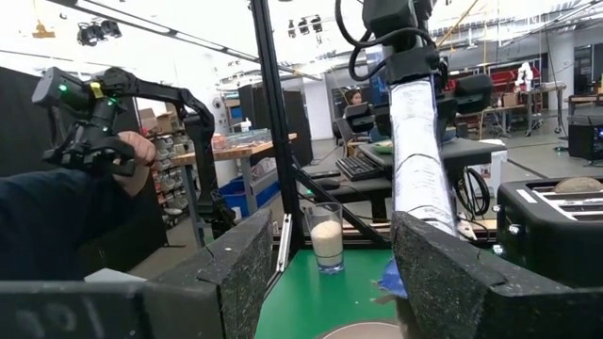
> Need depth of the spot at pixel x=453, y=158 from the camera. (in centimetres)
Roughly 124.9 centimetres from the viewpoint.
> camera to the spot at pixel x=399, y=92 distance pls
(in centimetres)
I'd estimate 34.8 centimetres.
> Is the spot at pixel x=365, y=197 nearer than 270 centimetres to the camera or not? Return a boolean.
true
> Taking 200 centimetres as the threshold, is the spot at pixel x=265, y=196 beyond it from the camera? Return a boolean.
true
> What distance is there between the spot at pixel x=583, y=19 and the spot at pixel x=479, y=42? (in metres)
Straight line: 1.658 metres.
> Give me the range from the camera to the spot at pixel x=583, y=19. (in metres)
That's 5.151 metres.
